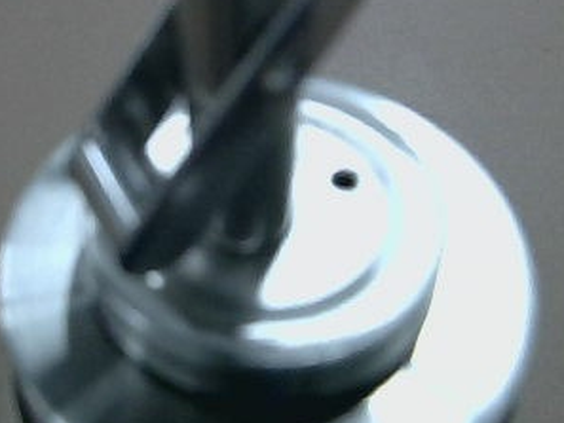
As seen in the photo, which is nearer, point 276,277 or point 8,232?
point 276,277

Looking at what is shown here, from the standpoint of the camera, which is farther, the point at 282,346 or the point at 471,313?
the point at 471,313

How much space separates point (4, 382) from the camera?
0.25 metres

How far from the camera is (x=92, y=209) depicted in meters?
0.07

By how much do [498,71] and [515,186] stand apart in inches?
2.17

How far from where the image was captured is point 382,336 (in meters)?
0.08

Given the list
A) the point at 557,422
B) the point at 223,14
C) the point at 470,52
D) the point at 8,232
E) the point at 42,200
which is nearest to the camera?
the point at 223,14

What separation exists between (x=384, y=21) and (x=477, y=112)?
0.182 ft

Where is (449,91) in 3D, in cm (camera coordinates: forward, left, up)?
(33.0, -6.1, 4.4)

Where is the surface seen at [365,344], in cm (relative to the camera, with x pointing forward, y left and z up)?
(8.0, -0.7, -1.2)

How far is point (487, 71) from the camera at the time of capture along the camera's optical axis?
0.34 meters

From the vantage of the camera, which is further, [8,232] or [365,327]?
[8,232]

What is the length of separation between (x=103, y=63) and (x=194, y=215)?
0.878 ft

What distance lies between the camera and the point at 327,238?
0.08 m

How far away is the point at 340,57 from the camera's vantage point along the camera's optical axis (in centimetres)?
33.8

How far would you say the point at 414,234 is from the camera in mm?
85

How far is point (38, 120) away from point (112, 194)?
25.0cm

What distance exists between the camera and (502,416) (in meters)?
0.24

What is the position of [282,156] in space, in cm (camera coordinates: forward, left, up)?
(7.5, 0.0, 0.5)

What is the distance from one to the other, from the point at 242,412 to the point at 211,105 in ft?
0.10

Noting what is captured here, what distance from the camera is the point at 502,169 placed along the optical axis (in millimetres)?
310

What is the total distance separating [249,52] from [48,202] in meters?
0.03

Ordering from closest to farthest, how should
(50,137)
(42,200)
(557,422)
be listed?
(42,200), (557,422), (50,137)
